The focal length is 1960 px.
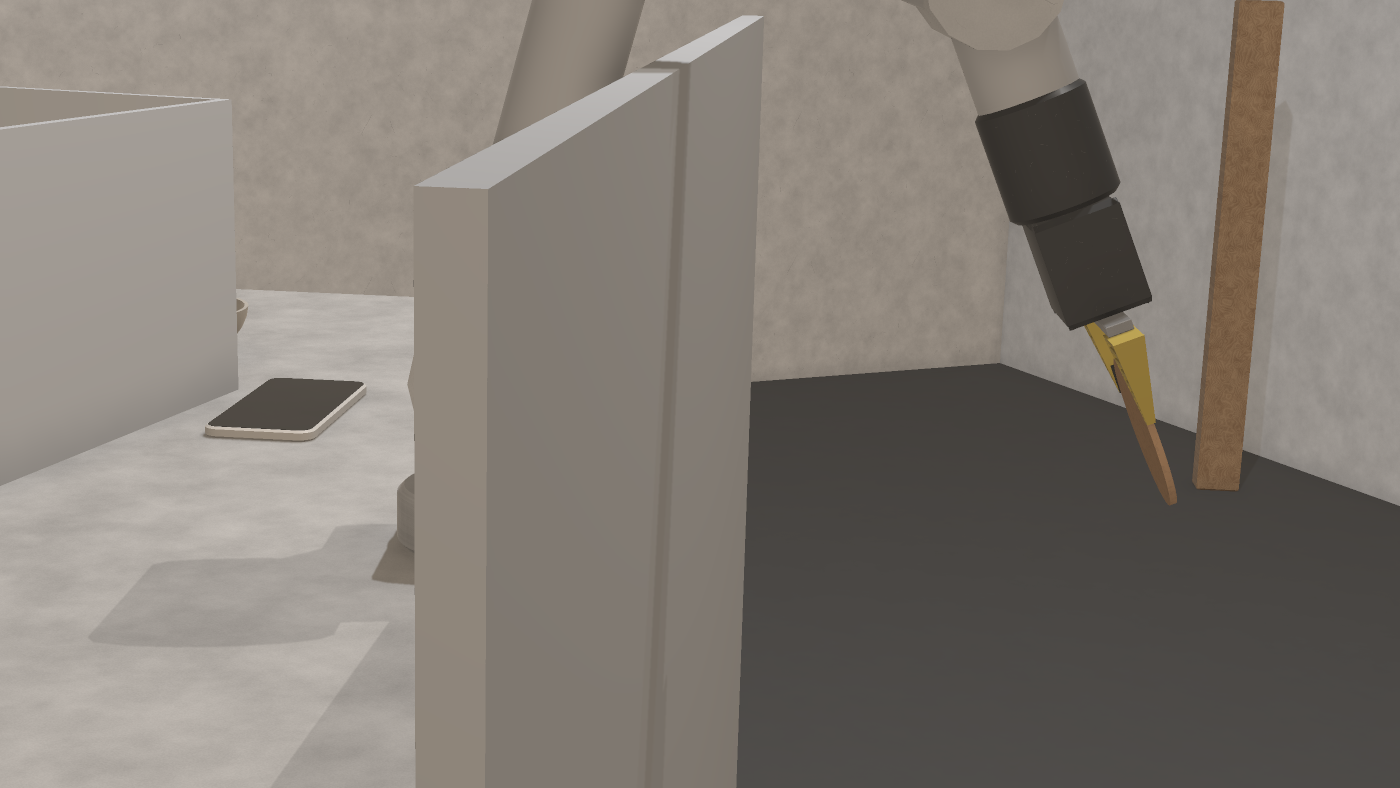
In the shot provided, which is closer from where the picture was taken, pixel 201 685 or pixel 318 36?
pixel 201 685

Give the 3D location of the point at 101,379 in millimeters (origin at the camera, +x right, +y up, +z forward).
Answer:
(-403, 10, 1320)

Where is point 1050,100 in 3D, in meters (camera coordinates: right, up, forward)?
(0.190, 0.159, 1.062)

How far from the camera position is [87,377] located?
1304 millimetres

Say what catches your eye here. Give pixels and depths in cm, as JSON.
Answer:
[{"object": "phone", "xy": [286, 410], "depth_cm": 140.4}]

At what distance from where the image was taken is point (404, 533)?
1.114 meters

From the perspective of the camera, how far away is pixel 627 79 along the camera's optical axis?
93.9 centimetres

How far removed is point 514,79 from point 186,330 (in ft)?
1.501

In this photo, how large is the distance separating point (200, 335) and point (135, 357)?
86mm

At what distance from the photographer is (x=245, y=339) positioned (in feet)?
5.520

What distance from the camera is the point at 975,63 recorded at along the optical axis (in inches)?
42.22

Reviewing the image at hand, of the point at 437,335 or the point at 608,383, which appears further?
the point at 608,383

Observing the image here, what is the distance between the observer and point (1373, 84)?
4226 millimetres

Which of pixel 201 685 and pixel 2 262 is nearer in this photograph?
pixel 201 685

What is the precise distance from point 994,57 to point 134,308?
2.073 feet

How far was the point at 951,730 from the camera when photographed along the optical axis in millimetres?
2949

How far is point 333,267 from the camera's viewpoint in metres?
4.695

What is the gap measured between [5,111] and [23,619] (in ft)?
2.077
